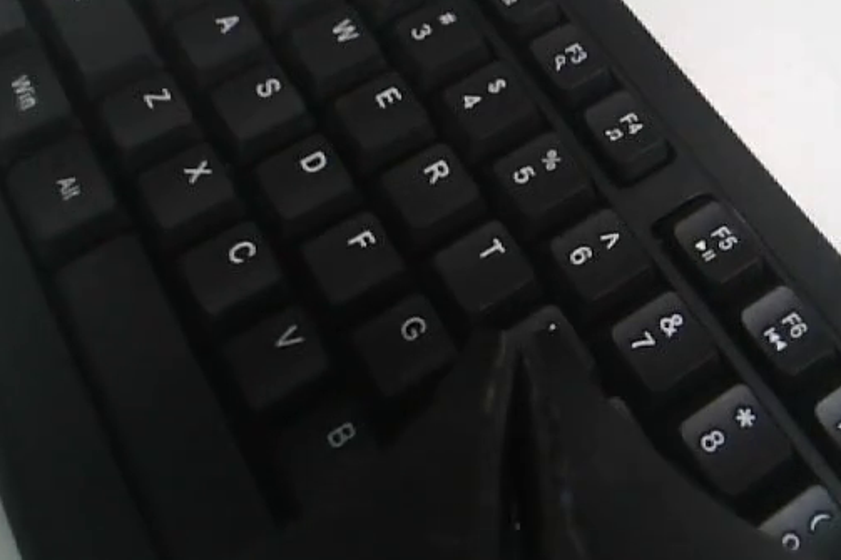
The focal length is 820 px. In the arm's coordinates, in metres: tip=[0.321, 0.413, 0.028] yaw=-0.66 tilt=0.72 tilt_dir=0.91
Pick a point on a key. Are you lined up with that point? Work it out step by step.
Key: at (59, 189)
Going straight down, the gripper lands at: (512, 442)
Offset right in the picture ≈ -0.085 m
Offset up in the picture ≈ 0.044 m
Picture right, in the arm's axes = (cos(yaw), sin(yaw)) = (cos(-0.66), sin(-0.66)) = (0.790, -0.613)
Picture up, in the arm's axes = (-sin(yaw), cos(yaw)) = (0.613, 0.790)
Move = offset right × picture right + offset up × picture up = -0.085 × (0.790, -0.613) + 0.044 × (0.613, 0.790) = (-0.040, 0.087) m
New position = tip + move = (0.321, 0.413) + (-0.040, 0.087) = (0.281, 0.500) m
Length of the move = √((-0.040)² + 0.087²) = 0.096 m
Lined up (within 0.02 m)? 0.096 ≥ 0.02, so no
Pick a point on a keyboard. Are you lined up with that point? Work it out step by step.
Keyboard: at (323, 117)
Going straight down, the gripper lands at: (512, 442)
Offset right in the picture ≈ -0.037 m
Offset up in the picture ≈ 0.061 m
Picture right, in the arm's axes = (cos(yaw), sin(yaw)) = (cos(-0.66), sin(-0.66)) = (0.790, -0.613)
Picture up, in the arm's axes = (-sin(yaw), cos(yaw)) = (0.613, 0.790)
Move = offset right × picture right + offset up × picture up = -0.037 × (0.790, -0.613) + 0.061 × (0.613, 0.790) = (0.008, 0.071) m
New position = tip + move = (0.321, 0.413) + (0.008, 0.071) = (0.329, 0.484) m
Length of the move = √(0.008² + 0.071²) = 0.071 m
Lined up (within 0.02 m)? 0.071 ≥ 0.02, so no
